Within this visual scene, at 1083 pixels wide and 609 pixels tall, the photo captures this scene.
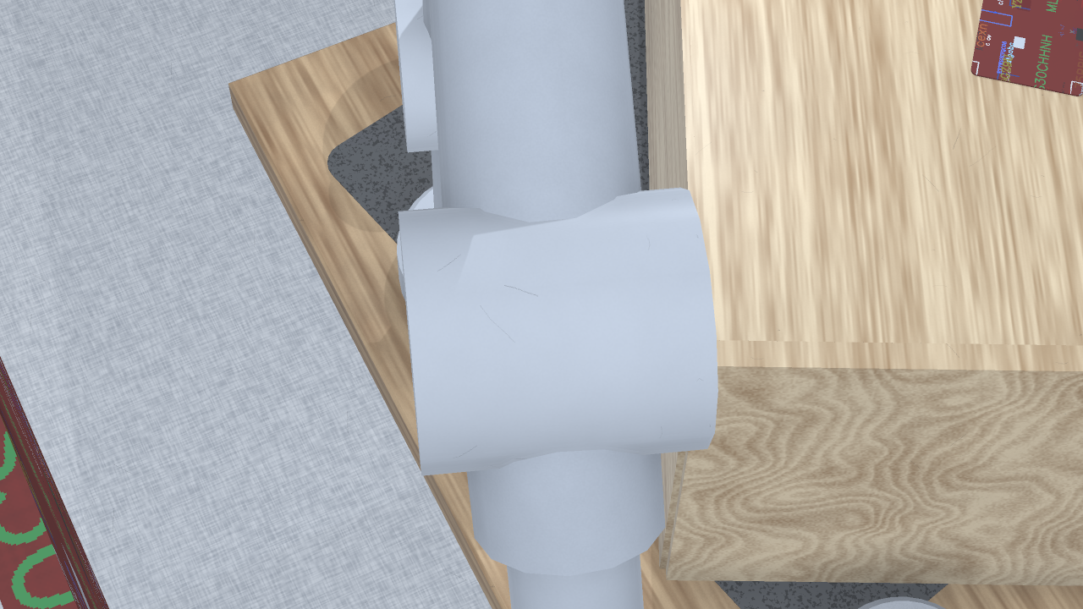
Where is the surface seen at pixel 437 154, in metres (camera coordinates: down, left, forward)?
(-0.078, 0.054, 1.023)

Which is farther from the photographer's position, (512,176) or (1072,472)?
(1072,472)

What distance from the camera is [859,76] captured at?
3.094 feet

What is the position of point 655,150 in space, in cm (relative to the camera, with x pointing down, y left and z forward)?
(-8.9, -6.6, 113.7)

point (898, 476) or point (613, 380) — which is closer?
point (613, 380)

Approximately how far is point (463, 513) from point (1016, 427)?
0.315m

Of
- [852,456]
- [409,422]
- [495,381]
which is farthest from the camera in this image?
[409,422]

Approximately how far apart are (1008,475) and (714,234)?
19.2cm

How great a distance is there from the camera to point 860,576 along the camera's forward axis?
1.045 meters

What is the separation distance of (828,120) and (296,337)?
1.124m

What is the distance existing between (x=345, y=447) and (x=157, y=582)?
22.0 centimetres

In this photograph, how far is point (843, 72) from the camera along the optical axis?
0.944m

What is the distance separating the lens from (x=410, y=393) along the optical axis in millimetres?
1108

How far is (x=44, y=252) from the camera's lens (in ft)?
6.652

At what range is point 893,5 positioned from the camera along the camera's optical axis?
96.7 cm

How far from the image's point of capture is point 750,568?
103.7 cm

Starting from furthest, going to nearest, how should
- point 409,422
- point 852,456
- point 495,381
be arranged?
point 409,422 > point 852,456 > point 495,381

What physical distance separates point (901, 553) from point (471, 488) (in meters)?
0.454

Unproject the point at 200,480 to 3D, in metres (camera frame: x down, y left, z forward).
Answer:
(0.169, 0.328, 1.893)

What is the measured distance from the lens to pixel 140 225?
80.60 inches

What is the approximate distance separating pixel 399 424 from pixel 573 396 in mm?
555

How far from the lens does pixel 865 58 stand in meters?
0.949

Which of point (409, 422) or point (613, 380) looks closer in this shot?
point (613, 380)
